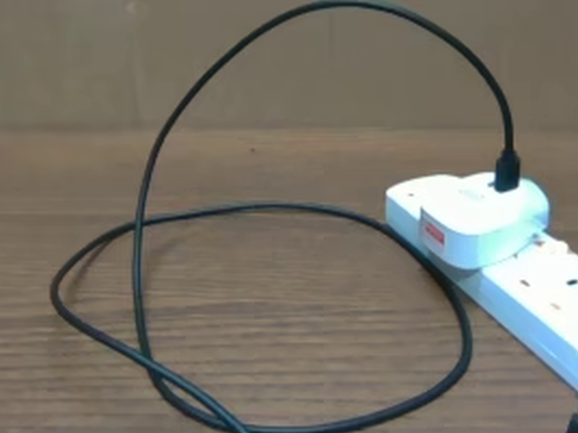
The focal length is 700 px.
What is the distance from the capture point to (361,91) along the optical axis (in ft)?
2.022

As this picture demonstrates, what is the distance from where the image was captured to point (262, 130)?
2.069 feet

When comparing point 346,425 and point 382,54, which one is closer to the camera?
point 346,425

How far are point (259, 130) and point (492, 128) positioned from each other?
0.206 m

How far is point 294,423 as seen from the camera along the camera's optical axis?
33.6 cm

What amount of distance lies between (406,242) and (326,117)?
0.202m

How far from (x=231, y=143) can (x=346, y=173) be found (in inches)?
4.45

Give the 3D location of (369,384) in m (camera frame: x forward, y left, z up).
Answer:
(0.356, -0.039, -0.082)

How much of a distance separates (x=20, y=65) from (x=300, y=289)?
36.9 centimetres

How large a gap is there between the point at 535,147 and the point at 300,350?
0.314 metres

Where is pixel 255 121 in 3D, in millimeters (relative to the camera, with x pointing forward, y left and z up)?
(636, 31, 87)

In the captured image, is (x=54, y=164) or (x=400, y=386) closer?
(x=400, y=386)

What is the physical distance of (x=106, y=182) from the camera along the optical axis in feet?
1.797

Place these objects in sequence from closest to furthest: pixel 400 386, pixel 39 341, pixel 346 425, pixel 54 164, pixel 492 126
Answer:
1. pixel 346 425
2. pixel 400 386
3. pixel 39 341
4. pixel 54 164
5. pixel 492 126

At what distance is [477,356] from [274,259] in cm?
13.9

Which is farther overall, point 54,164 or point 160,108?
point 160,108

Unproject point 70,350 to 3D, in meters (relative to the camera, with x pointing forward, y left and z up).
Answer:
(0.380, 0.119, -0.072)

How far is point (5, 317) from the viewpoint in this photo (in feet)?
1.326

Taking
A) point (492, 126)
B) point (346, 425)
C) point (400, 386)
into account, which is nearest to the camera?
point (346, 425)

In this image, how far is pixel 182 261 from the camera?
450 millimetres

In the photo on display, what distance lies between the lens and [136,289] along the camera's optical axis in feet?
1.355

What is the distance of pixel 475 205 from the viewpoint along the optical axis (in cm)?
39.5

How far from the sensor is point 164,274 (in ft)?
1.440
